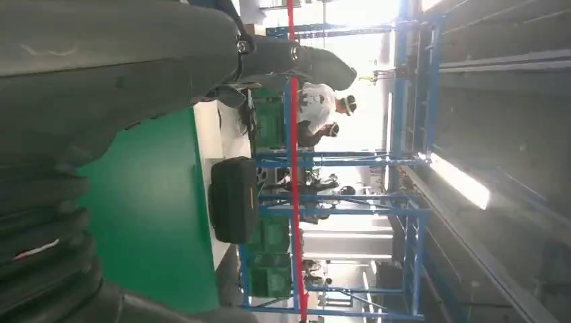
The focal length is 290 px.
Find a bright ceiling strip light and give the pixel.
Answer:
(457, 177)

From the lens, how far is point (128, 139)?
507 mm

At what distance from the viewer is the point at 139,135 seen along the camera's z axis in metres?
0.533
